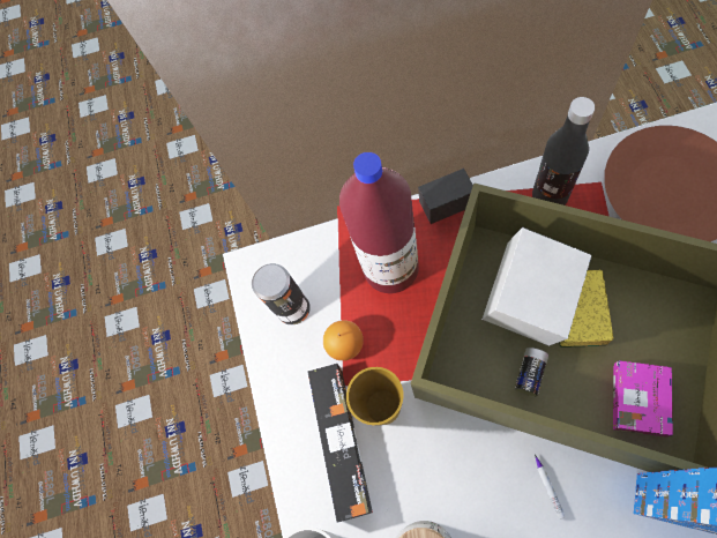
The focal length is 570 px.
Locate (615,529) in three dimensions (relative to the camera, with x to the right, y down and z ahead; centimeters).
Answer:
(34.1, 34.5, 73.1)

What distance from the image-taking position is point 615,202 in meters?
0.873

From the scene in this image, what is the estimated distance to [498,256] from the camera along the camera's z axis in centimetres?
88.6

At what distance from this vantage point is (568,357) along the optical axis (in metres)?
0.816

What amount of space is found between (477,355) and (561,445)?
0.170 metres

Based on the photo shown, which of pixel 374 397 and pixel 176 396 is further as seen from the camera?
pixel 176 396

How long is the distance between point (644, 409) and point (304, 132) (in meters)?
0.814

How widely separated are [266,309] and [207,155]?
4.222 feet

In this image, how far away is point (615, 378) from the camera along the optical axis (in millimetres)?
784

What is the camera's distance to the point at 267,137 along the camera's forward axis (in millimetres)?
1172

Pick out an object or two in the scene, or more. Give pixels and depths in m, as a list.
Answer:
- pen (550, 490): 0.751 m
- can (281, 293): 0.775 m
- box (537, 288): 0.746 m

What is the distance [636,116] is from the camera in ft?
6.172

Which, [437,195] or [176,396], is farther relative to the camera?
[176,396]

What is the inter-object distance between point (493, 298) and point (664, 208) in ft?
1.136

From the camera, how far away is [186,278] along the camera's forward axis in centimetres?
188.8

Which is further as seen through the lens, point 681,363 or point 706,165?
point 706,165

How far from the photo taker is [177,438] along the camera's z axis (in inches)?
67.21

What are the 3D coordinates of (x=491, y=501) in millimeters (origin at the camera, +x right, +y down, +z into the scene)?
(181, 316, 766)
